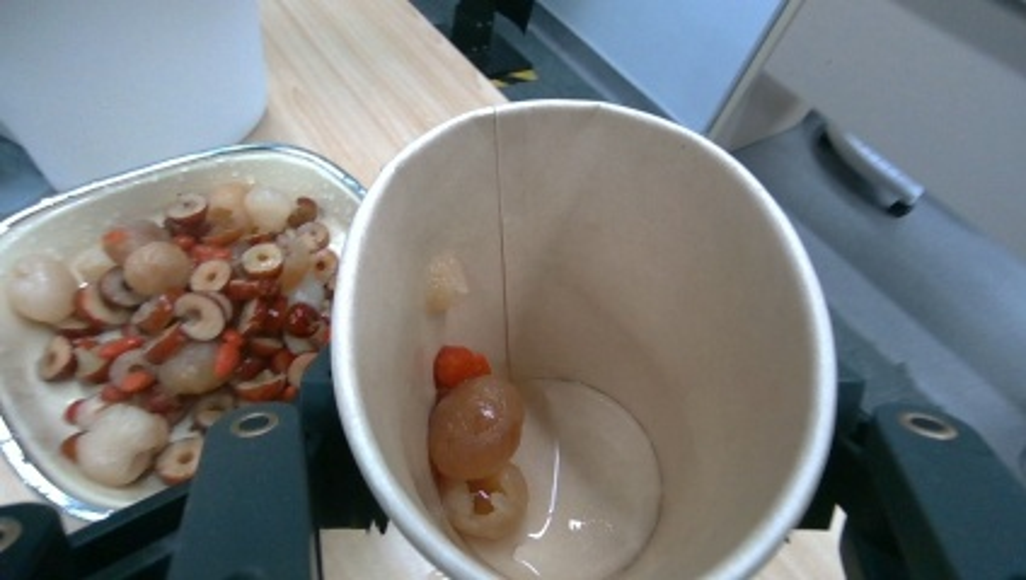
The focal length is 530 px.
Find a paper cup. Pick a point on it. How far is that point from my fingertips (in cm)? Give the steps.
Where the fingertips would meet: at (552, 329), depth: about 11.2 cm
Paper cup: at (642, 308), depth: about 12.6 cm
Forward = object depth - fingertip depth = 12.6 - 11.2 = 1.4 cm
Right of the fingertips: about 2.3 cm
Down from the fingertips: about -0.4 cm
Distance = sqrt(forward^2 + right^2 + down^2) = sqrt(1.4^2 + 2.3^2 + (-0.4)^2) = 2.7 cm
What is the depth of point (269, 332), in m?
0.19
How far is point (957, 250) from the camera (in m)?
1.63
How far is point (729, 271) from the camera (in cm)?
9.2
